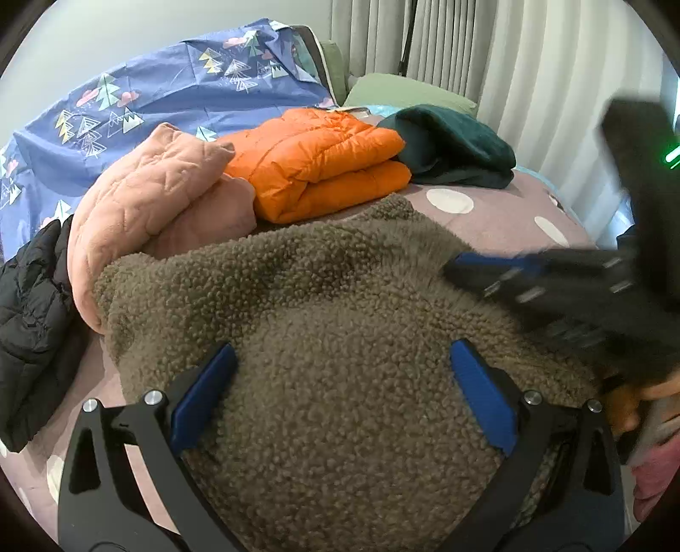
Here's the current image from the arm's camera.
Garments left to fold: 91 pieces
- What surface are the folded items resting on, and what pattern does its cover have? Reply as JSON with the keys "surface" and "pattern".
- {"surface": "bed", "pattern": "white dots on a dusty pink background"}
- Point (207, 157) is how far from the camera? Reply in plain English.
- Estimated at 20.1 cm.
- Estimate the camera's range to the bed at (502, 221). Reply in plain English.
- 29.9 cm or so.
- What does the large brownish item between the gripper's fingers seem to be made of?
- Fluffy, fleece-like fabric
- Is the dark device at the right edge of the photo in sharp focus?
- No, it looks blurry compared with the rest of the photo.
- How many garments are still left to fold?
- There are 91 pieces left to fold.
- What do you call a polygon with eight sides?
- An octagon
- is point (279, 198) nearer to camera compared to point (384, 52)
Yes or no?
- Yes.
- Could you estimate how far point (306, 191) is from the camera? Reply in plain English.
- That's 27.7 cm.
